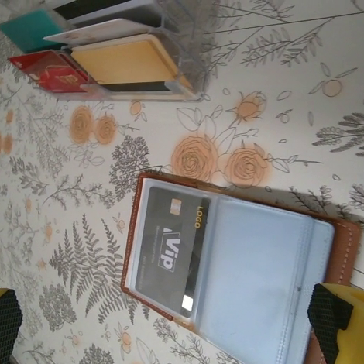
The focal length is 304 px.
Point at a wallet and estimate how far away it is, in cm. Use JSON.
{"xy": [260, 263], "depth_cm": 17.3}
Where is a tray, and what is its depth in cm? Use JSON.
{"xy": [191, 77], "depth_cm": 20.3}
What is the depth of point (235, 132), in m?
0.200
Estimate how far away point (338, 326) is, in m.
0.080
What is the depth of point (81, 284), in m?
0.308
